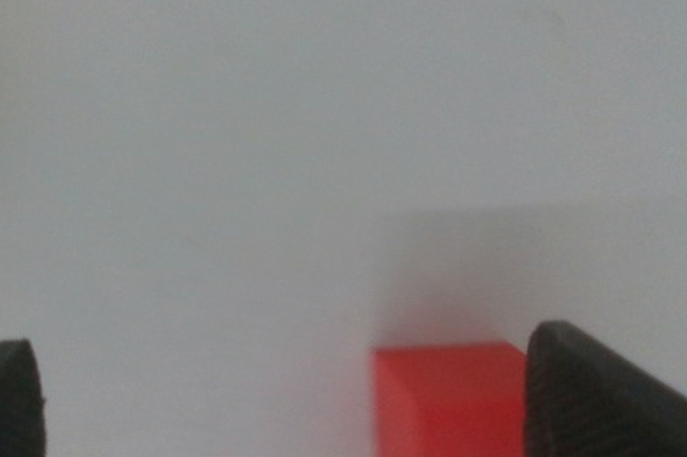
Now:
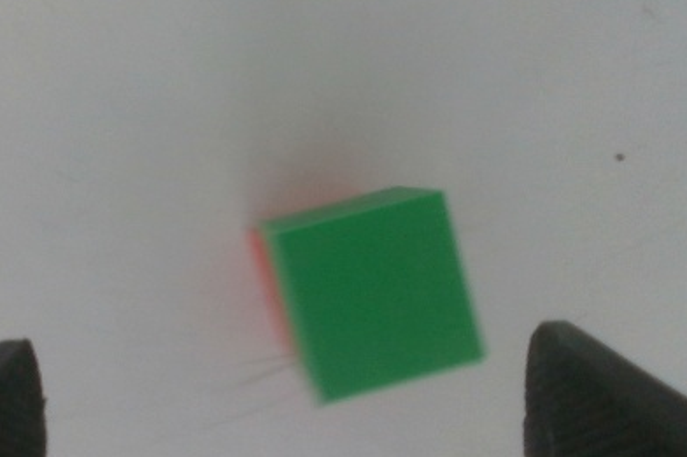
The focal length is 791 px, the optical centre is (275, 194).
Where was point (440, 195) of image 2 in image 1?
out of view
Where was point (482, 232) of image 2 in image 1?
hidden
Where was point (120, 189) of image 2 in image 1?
[246, 269]
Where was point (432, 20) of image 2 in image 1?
[631, 173]
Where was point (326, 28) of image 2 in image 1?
[518, 152]
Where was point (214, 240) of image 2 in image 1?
[331, 350]
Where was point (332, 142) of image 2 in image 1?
[486, 277]
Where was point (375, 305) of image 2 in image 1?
out of view
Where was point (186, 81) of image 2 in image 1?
[351, 169]
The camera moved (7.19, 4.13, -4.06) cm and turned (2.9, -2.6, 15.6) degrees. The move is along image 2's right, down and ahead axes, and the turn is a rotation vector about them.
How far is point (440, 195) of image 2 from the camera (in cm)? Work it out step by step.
Same point in image 1: out of view, so can't triangulate
Depth ≈ 20.8 cm
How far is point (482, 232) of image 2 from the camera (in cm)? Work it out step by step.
Same point in image 1: hidden, so can't triangulate
Depth ≈ 32.3 cm
